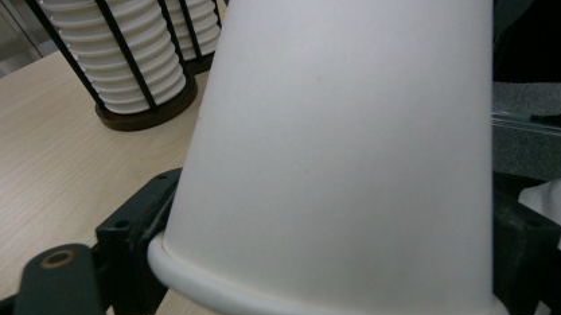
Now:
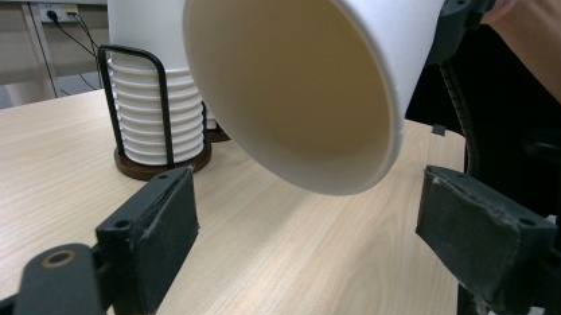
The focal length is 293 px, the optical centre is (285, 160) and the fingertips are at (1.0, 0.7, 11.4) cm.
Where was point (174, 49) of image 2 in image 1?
out of view
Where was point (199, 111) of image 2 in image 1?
[167, 38]
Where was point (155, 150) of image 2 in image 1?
[132, 95]
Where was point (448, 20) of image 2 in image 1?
out of view
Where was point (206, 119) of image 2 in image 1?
[180, 48]
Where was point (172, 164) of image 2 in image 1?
[156, 108]
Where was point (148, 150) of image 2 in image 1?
[125, 97]
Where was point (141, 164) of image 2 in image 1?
[124, 114]
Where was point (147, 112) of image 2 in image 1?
[107, 54]
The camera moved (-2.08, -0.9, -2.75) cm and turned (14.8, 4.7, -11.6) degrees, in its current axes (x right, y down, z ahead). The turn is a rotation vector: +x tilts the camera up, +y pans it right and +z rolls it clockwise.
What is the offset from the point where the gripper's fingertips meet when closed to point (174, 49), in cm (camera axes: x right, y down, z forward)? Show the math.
Match in image 1: out of view, so can't triangulate
Depth by eye ≈ 24.3 cm
Right of the camera = (x − centre x) × depth / focal length = (174 − 285) × 24.3 / 293 = -9.2 cm
Down from the camera = (y − centre y) × depth / focal length = (49 − 160) × 24.3 / 293 = -9.2 cm
From the fingertips = (right, down, depth) − fingertips = (-9.2, -9.2, 24.3) − (1.0, 0.7, 11.4) = (-10.2, -9.9, 12.9) cm
Between the fingers? no
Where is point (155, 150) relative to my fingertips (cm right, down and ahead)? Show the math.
Match in image 1: (132, 95)
Lens distortion: small
Corrected for the turn = (132, 95) rotated by (-14.8, -4.7, 11.6) degrees = (116, 138)
Parallax in x = 116 − 155 = -39 px
Pixels from centre = 116 − 285 = -169 px
Depth = (focal length × move right − pixels from centre × move ahead) / parallax = (293 × (-2.08) − (-169) × (-2.75)) / (-39) = (-609.44 − 464.75) / (-39) = -1074.19 / (-39) = 27.5 cm
Right of the camera = (x − centre x) × depth / focal length = (155 − 285) × 27.5 / 293 = -12.2 cm
Down from the camera = (y − centre y) × depth / focal length = (150 − 160) × 27.5 / 293 = -0.9 cm
From the fingertips = (right, down, depth) − fingertips = (-12.2, -0.9, 27.5) − (1.0, 0.7, 11.4) = (-13.2, -1.6, 16.1) cm
Between the fingers? no
